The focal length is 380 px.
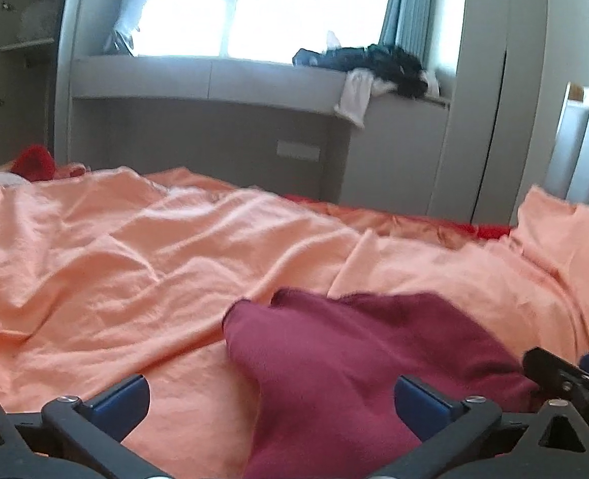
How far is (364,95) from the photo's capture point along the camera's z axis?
5.201 feet

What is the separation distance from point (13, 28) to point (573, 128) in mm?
2717

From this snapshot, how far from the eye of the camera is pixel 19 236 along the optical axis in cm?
47.5

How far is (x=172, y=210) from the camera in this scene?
2.018 ft

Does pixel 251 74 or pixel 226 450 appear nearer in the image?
pixel 226 450

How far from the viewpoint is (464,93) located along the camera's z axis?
165.9cm

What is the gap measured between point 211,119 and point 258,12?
32.01 inches

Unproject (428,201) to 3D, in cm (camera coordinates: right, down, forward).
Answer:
(67.3, -20.4, 183.7)

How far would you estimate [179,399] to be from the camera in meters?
0.248

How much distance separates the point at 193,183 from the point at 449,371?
1.024 m

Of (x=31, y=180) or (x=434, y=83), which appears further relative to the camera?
(x=434, y=83)

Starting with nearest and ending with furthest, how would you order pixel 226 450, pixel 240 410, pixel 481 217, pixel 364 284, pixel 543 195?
pixel 226 450
pixel 240 410
pixel 364 284
pixel 543 195
pixel 481 217

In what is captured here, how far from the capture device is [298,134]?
2.194 m

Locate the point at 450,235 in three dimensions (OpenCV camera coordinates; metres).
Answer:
(0.523, -0.024, 1.204)

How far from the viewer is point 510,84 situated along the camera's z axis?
5.390ft

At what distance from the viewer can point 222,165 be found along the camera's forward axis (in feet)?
7.256

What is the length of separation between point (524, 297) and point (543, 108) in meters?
1.770

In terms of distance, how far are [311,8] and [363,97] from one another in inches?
42.41

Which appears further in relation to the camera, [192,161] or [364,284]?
[192,161]

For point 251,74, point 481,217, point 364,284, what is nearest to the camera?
point 364,284

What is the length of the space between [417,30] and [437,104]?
64.0cm

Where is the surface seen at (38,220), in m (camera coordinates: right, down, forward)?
(-0.427, -0.043, 0.536)

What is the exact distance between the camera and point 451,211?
1862 millimetres
